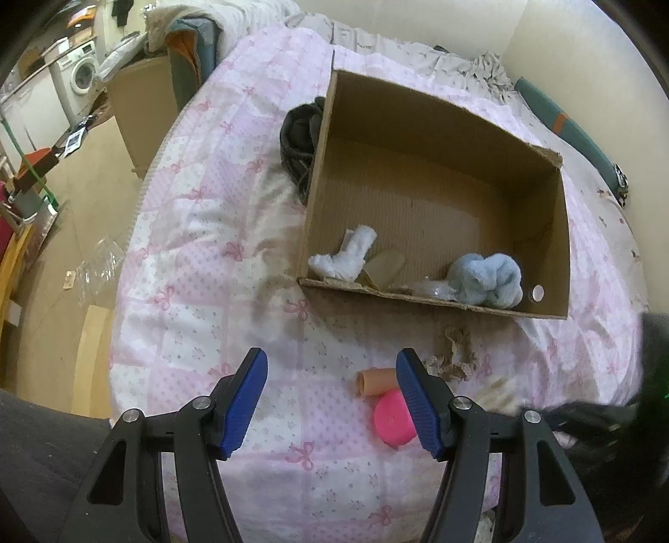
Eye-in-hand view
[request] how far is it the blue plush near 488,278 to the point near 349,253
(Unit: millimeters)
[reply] 134
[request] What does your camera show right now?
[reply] Your blue-tipped gripper is over a bed with a pink patterned cover, where an open cardboard box lies on its side with a few soft items at its opening and a bright pink object nearby.
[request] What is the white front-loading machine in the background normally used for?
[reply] Washing clothes
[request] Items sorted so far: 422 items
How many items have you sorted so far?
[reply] I have sorted 422 items so far.
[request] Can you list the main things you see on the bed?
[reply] Cardboard box, pink ball-like object, cardboard tube, soft light blue item, white cloth, dark cloth, crumpled brown scrap
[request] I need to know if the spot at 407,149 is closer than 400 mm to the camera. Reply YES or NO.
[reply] YES
